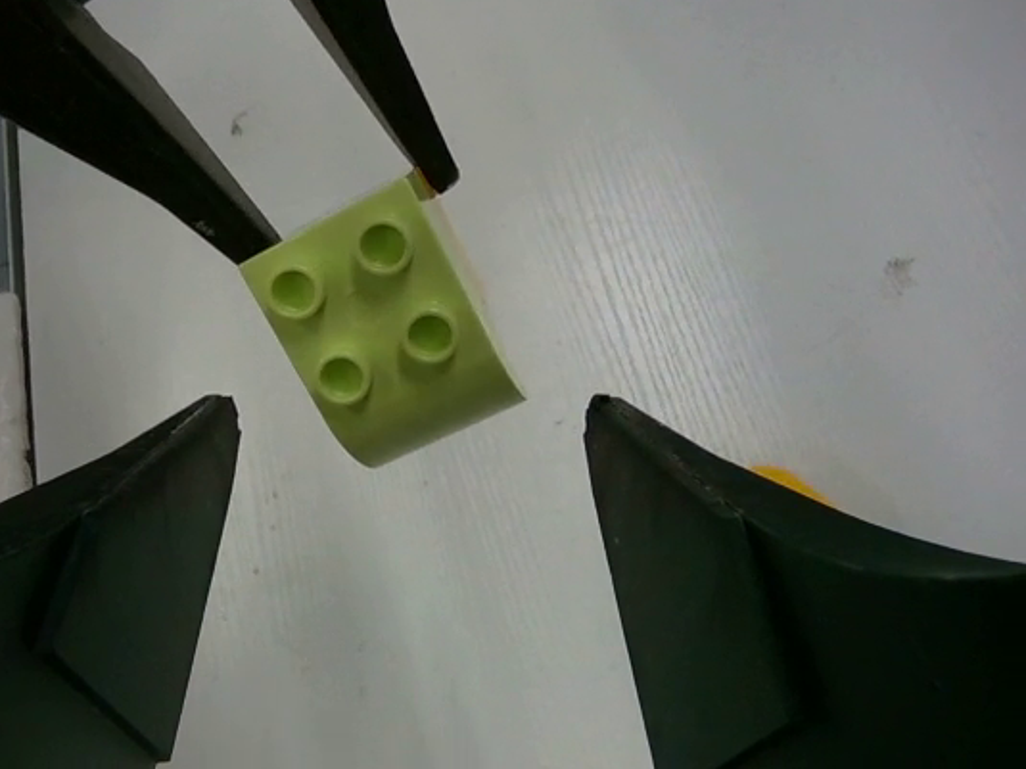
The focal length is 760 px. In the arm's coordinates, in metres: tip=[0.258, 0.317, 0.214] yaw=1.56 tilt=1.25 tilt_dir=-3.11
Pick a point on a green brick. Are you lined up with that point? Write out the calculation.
Green brick: pixel (373, 317)
Where the gripper would land if lowered vertically: (407, 411)
Gap right in the picture: about -0.001 m
Gap up in the picture: about 0.008 m
Picture right, in the arm's axes = (cos(yaw), sin(yaw)) = (cos(1.56), sin(1.56)) = (0.011, 1.000)
Picture up, in the arm's axes = (-sin(yaw), cos(yaw)) = (-1.000, 0.011)
Move = gap right * picture right + gap up * picture up = -0.001 * (0.011, 1.000) + 0.008 * (-1.000, 0.011) = (-0.008, -0.001) m
Goal = tip + move = (0.258, 0.317) + (-0.008, -0.001) = (0.250, 0.316) m
Length of the move = sqrt((-0.008)^2 + (-0.001)^2) = 0.008 m
Lined up (within 0.02 m)? 0.008 < 0.02, so yes
